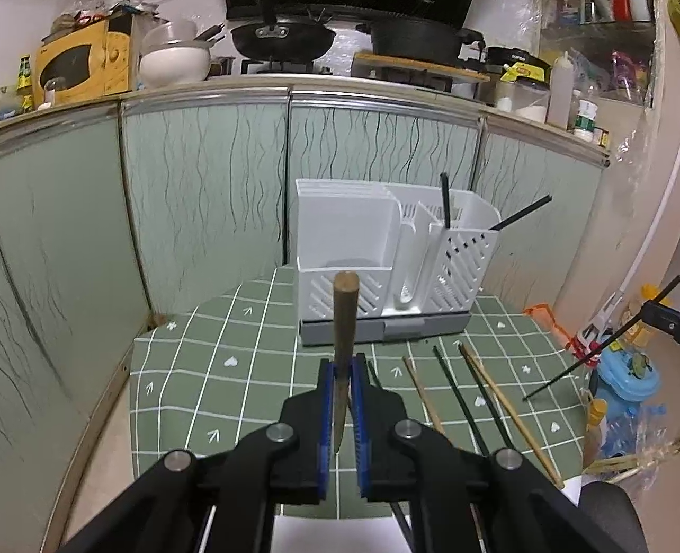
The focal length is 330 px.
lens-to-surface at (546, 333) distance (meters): 0.455
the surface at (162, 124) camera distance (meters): 0.648
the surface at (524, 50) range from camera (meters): 0.966
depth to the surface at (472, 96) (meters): 1.062
